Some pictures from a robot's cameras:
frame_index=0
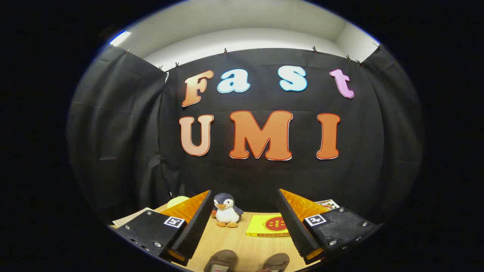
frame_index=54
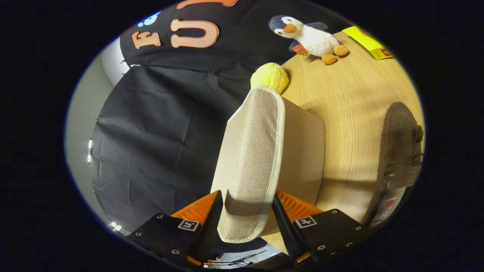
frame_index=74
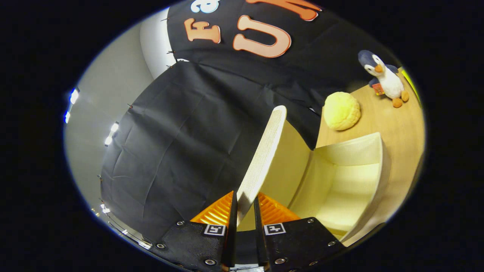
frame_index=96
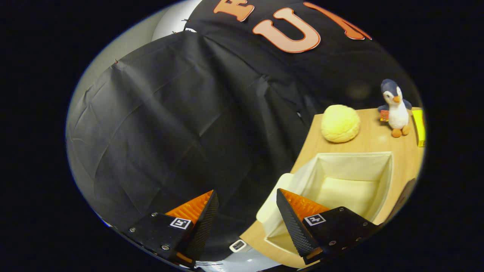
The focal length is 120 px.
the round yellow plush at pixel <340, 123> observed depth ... 35cm
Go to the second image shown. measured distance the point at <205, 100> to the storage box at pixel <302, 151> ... 90cm
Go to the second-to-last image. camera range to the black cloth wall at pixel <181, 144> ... 74cm
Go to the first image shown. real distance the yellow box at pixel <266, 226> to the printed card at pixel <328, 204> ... 37cm
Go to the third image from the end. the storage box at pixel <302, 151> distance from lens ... 17cm
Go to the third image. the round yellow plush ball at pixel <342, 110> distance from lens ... 35cm
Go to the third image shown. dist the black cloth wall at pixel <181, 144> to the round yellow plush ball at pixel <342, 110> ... 88cm
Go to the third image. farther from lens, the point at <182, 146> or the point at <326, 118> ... the point at <182, 146>
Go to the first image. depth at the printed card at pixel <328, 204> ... 48cm
